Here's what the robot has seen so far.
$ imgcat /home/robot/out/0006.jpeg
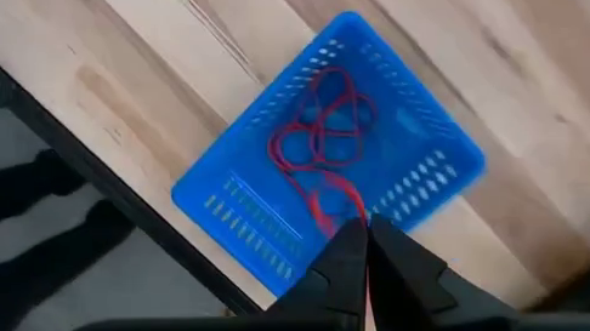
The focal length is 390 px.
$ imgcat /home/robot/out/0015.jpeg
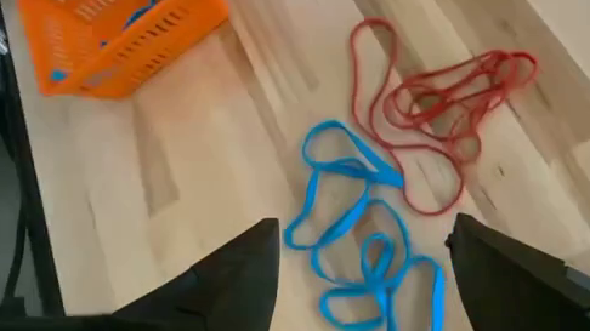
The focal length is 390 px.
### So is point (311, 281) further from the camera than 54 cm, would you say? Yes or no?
no

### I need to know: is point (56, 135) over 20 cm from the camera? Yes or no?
yes

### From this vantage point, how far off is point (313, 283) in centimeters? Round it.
~25 cm

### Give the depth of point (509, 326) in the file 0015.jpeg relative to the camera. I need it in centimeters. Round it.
~7 cm

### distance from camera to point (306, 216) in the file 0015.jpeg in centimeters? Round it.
~26 cm

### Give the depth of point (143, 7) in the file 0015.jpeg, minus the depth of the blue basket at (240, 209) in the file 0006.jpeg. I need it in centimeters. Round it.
7 cm

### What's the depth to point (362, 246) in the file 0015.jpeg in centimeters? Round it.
~24 cm

